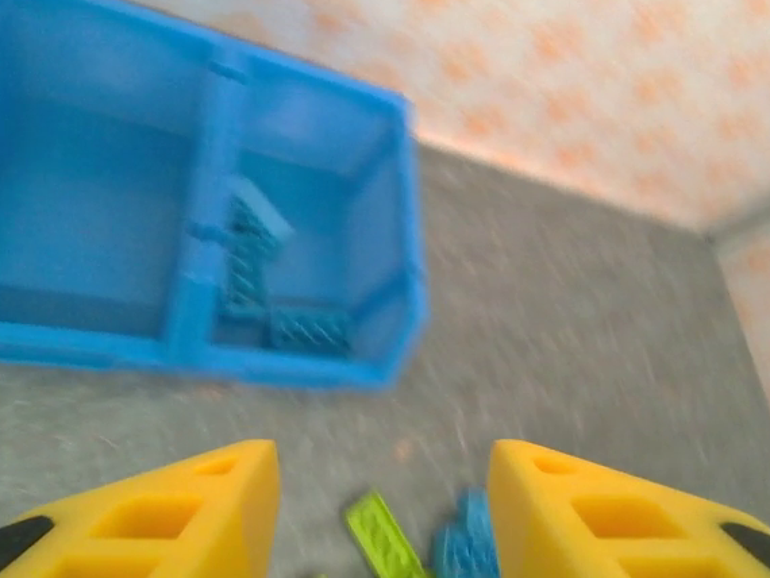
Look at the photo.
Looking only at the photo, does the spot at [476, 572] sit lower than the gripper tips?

Yes.

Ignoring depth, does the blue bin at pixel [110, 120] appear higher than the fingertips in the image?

Yes.

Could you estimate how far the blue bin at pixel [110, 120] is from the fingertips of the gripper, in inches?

Roughly 17.6 inches.

